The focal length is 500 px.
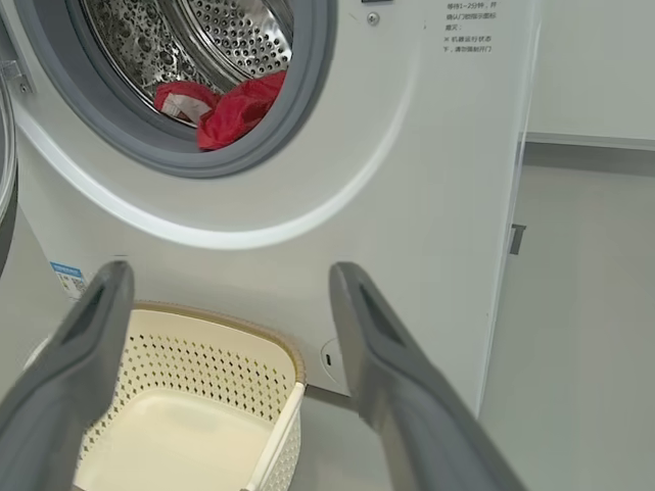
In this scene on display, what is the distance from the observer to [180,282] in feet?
1.935

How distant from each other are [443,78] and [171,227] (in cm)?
32.8

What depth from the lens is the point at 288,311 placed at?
22.02 inches

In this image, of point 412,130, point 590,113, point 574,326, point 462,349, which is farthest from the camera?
point 590,113

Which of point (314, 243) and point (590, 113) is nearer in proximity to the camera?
point (314, 243)

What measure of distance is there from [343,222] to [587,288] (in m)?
0.497

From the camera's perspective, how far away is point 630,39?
2.912 ft

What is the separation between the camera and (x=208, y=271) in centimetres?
56.1

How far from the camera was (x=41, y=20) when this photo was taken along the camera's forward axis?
0.463m

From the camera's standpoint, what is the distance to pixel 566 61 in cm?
93.3

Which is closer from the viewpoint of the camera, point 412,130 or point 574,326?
point 412,130

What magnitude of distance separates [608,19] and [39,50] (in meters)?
0.828

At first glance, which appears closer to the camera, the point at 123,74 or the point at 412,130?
the point at 412,130

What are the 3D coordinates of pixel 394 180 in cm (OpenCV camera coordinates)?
(5.0, -5.2, 42.6)

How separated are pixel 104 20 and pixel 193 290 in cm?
33.0

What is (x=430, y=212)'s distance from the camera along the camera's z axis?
434 mm

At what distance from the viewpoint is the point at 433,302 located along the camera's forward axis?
48.8 cm

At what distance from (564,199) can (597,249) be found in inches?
5.99

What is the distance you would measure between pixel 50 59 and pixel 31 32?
0.103ft

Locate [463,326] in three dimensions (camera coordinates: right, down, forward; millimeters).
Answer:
(120, 73, 495)

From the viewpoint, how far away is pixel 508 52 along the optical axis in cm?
35.2

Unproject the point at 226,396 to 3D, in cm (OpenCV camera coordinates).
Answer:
(-12.7, 19.0, 62.1)

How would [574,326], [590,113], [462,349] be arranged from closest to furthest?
[462,349]
[574,326]
[590,113]
